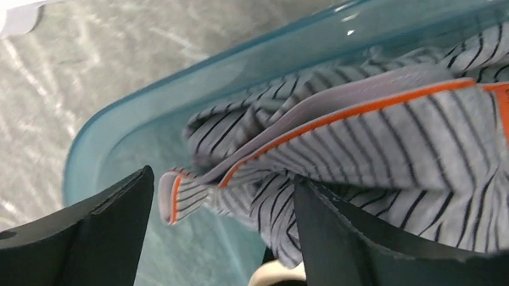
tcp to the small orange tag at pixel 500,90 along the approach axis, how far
0.3 inches

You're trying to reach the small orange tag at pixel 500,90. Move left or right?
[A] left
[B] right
B

